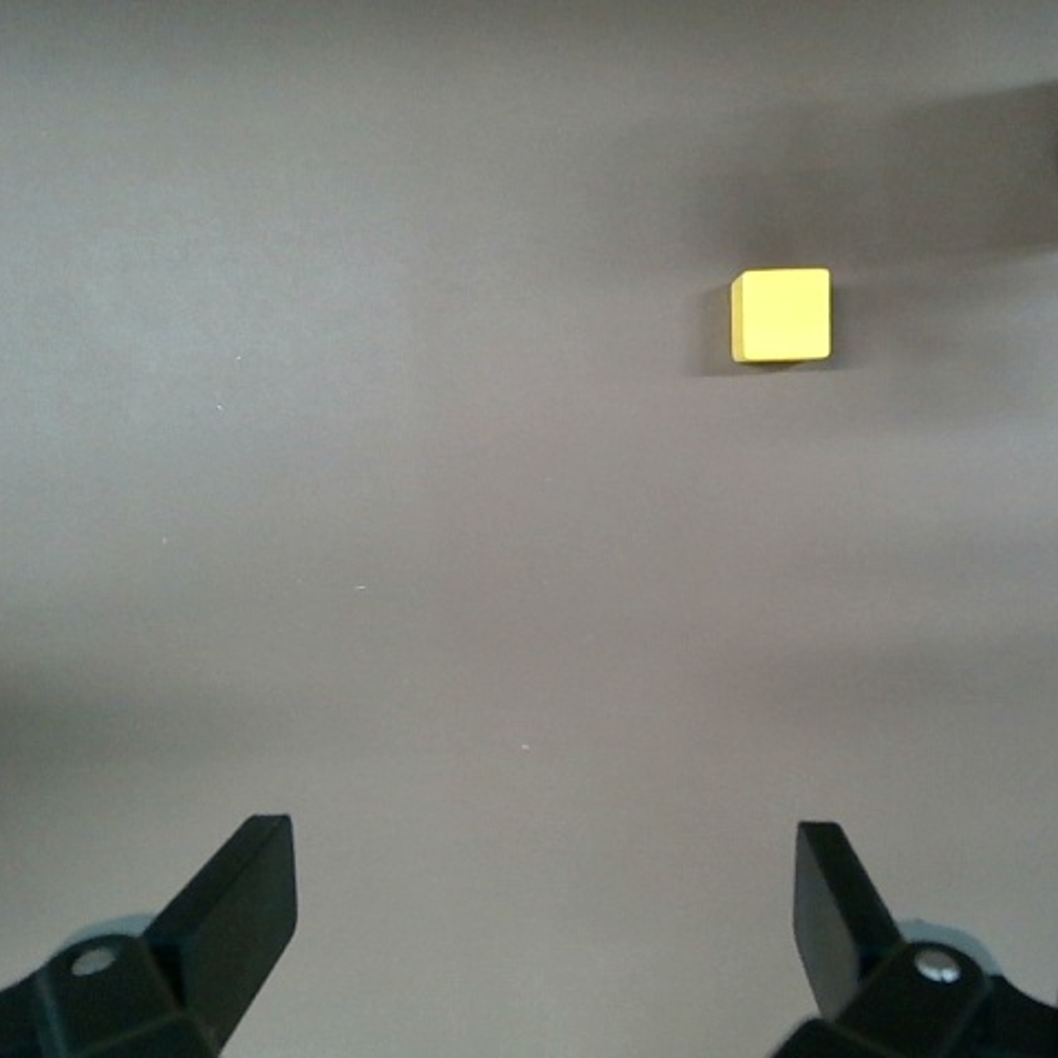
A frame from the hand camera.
### Would the yellow block at (776, 303) be too wide for fingers opened to 2 cm? (yes/no)
yes

### Determine whether the yellow block at (776, 303) must move left or right to become horizontally centred in the image.
left

